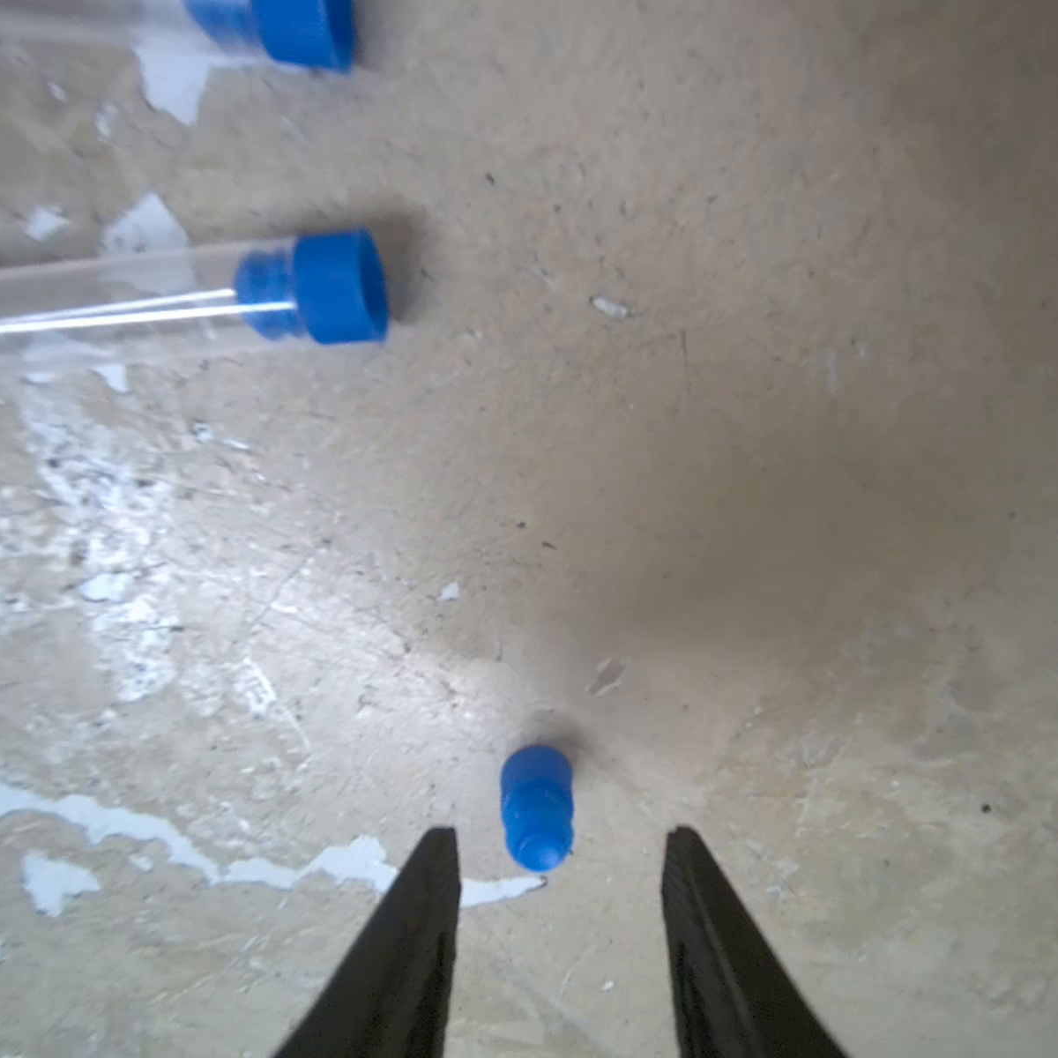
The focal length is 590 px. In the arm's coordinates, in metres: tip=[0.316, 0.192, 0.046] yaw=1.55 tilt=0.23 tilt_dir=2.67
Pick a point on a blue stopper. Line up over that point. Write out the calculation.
Blue stopper: at (536, 780)
Going straight down, the gripper lands at: (545, 728)
Gap right in the picture ≈ -0.002 m
Gap up in the picture ≈ -0.006 m
Picture right, in the arm's axes = (cos(yaw), sin(yaw)) = (cos(1.55), sin(1.55)) = (0.021, 1.000)
Picture up, in the arm's axes = (-sin(yaw), cos(yaw)) = (-1.000, 0.021)
Move = gap right × picture right + gap up × picture up = -0.002 × (0.021, 1.000) + (-0.006) × (-1.000, 0.021) = (0.006, -0.002) m
Target = tip + move = (0.316, 0.192) + (0.006, -0.002) = (0.322, 0.190) m
Length of the move = √(0.006² + (-0.002)²) = 0.006 m
Lined up to begin with (within 0.02 m)? 0.006 < 0.02, so yes
